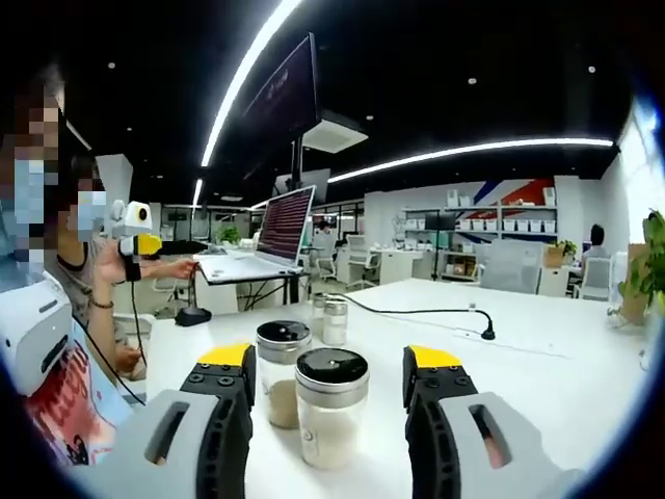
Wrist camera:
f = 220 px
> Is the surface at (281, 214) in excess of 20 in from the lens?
yes
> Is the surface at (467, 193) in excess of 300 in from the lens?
no
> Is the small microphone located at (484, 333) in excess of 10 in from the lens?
yes
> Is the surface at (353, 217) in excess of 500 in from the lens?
no
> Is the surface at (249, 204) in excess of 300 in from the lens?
no
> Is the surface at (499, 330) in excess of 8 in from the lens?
yes
